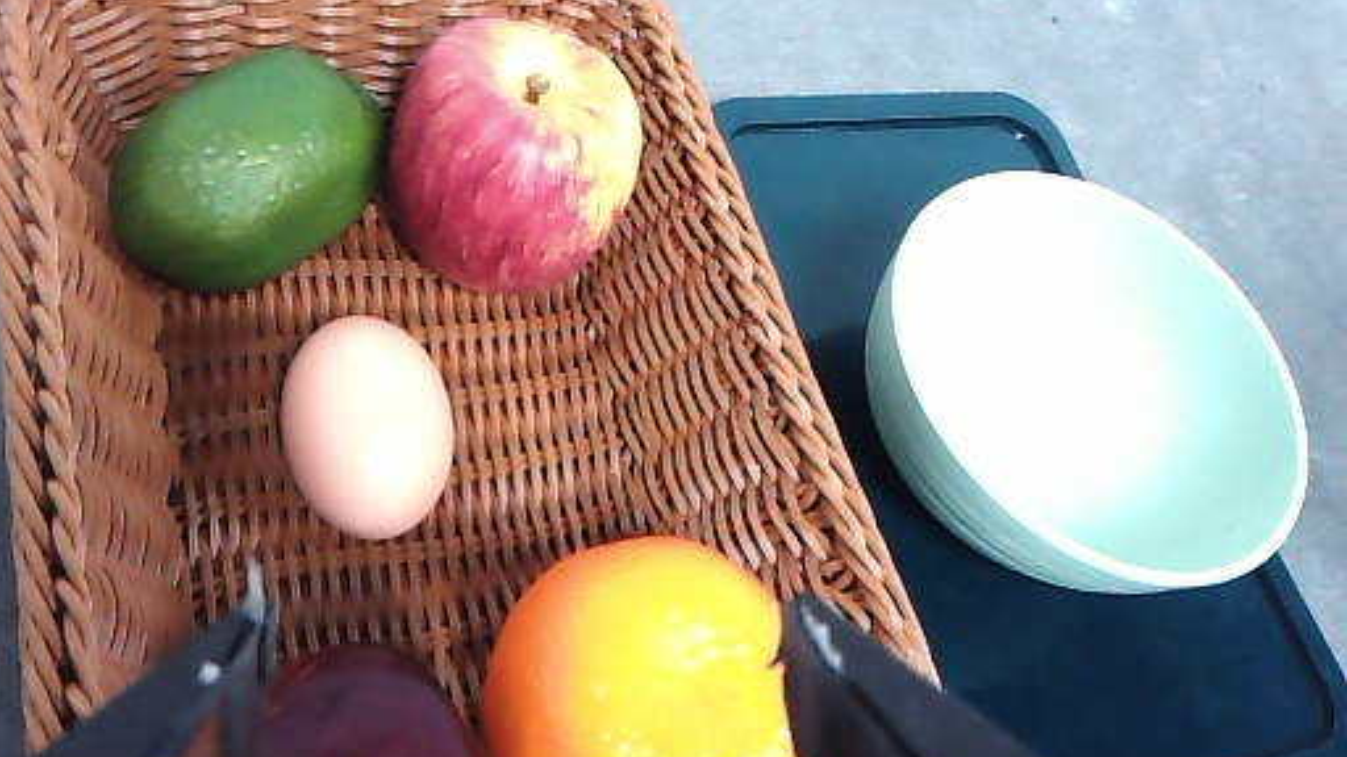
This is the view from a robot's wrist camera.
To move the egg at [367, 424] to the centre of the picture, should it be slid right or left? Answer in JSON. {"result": "right"}
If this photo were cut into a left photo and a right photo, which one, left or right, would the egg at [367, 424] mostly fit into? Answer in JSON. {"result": "left"}
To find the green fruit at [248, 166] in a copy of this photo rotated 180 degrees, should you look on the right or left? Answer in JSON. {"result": "right"}
